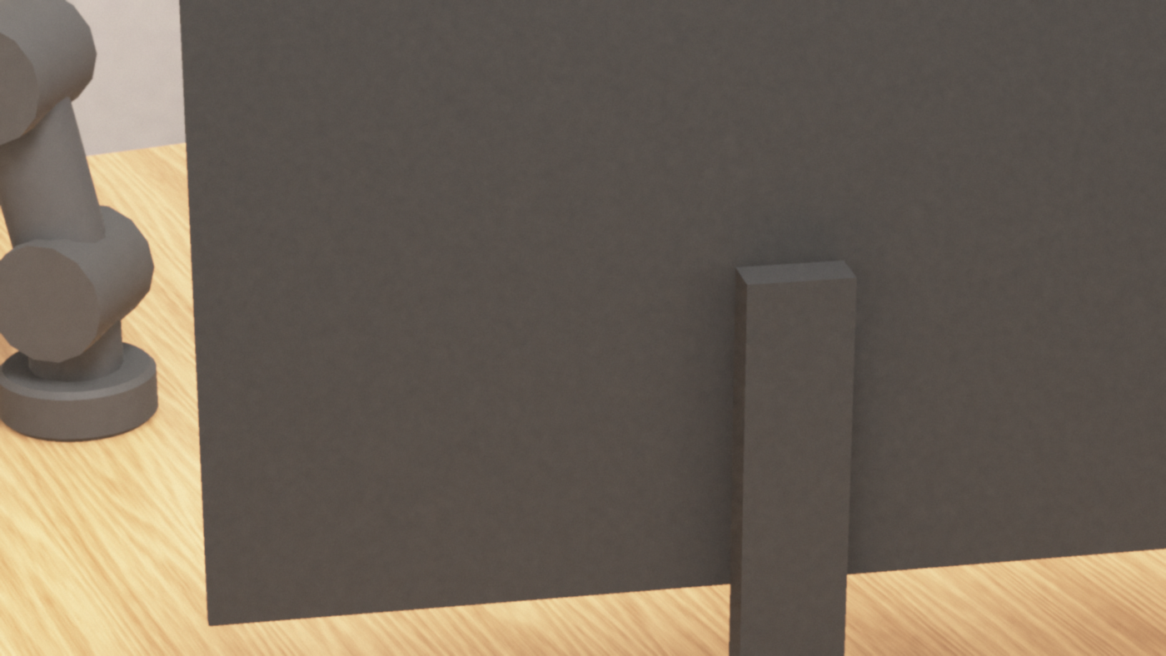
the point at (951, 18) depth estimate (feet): 5.3
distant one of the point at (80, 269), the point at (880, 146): point at (80, 269)
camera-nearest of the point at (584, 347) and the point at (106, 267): point at (584, 347)
